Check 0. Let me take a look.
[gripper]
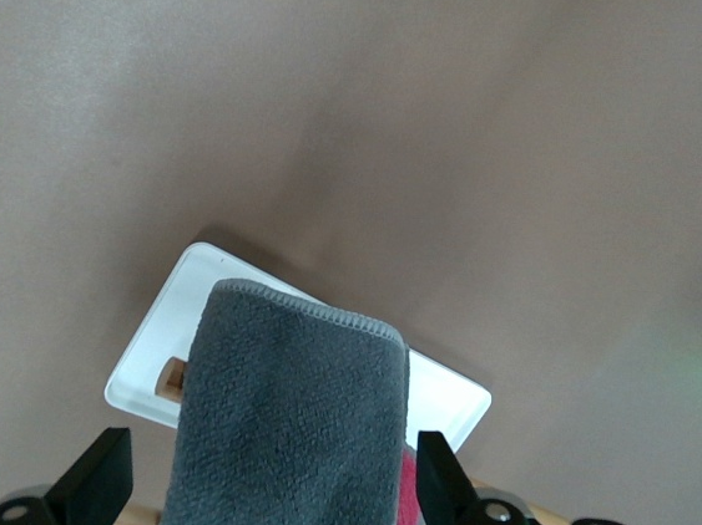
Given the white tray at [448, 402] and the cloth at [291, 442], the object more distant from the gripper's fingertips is the white tray.
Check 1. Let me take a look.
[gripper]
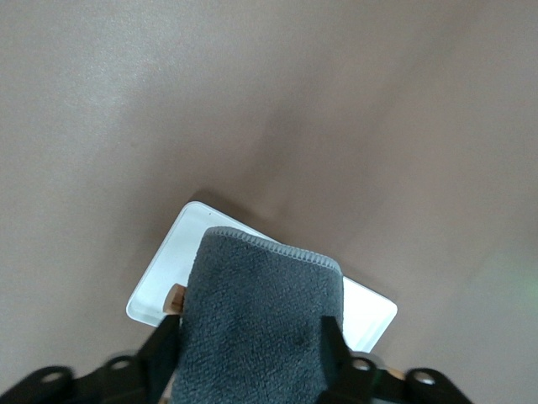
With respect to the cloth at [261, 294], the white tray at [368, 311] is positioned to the right in the frame.
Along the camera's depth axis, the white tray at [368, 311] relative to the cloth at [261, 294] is farther.
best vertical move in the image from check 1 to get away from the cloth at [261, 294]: down
